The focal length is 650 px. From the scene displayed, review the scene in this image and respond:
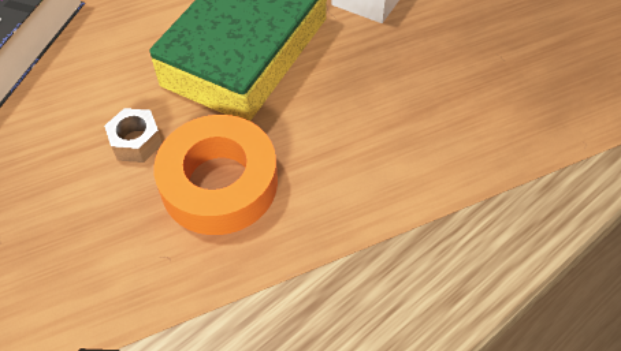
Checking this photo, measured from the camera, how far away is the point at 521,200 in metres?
0.331

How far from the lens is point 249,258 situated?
0.312 meters

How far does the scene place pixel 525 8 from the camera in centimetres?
40.6

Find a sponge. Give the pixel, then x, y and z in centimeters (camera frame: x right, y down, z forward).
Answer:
(241, 36), at (-3.9, -7.7, 35.2)

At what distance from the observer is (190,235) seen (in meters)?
0.319

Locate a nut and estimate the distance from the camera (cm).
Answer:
(129,126), 34.9 cm

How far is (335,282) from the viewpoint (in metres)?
0.307

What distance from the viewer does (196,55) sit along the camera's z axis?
344 millimetres
